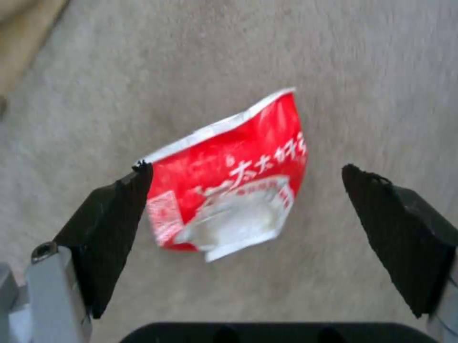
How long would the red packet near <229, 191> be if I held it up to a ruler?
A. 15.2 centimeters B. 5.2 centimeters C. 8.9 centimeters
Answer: A.
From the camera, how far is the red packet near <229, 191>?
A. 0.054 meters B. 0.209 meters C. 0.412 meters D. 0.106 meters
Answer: B.
